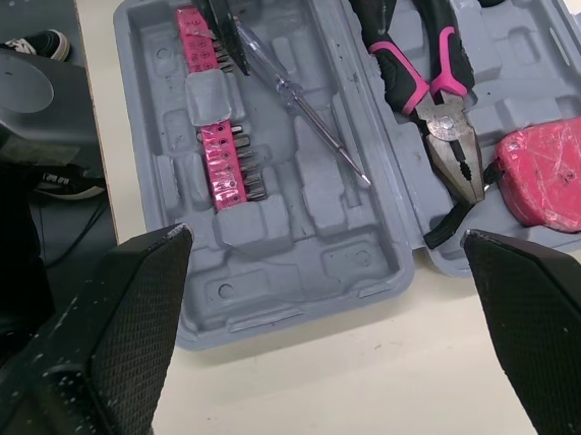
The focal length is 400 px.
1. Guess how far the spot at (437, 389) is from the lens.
188 millimeters
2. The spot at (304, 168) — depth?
198 millimeters
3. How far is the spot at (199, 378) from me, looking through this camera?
192 millimeters
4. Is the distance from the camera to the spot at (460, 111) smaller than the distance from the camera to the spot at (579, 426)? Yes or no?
no
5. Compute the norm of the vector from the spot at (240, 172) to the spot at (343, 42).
90 millimeters
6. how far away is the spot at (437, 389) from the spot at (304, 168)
124 millimeters
